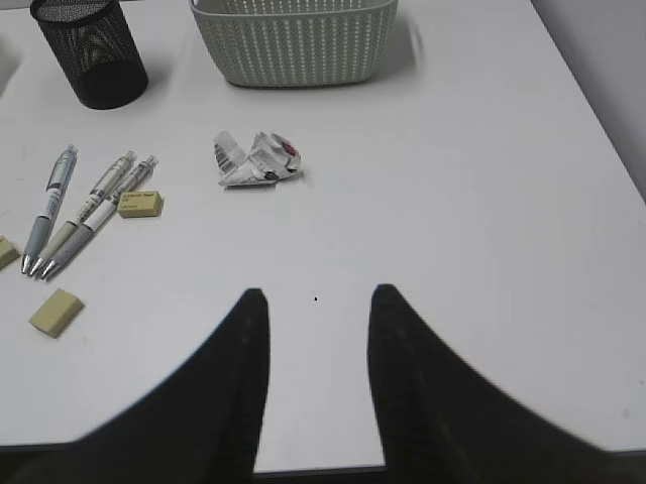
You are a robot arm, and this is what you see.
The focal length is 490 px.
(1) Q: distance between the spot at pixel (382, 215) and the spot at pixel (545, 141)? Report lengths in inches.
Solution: 6.8 inches
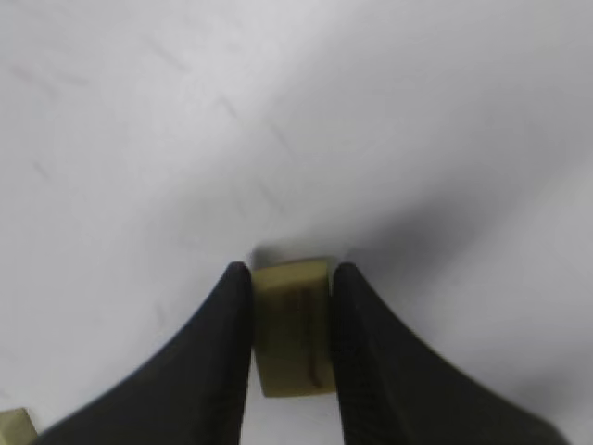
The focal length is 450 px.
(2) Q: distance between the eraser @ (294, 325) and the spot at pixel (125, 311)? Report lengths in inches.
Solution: 2.1 inches
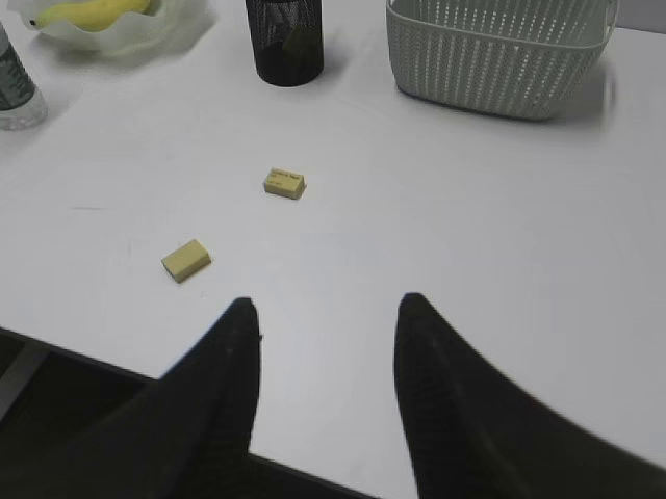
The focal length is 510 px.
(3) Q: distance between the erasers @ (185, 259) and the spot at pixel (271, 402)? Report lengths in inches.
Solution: 5.1 inches
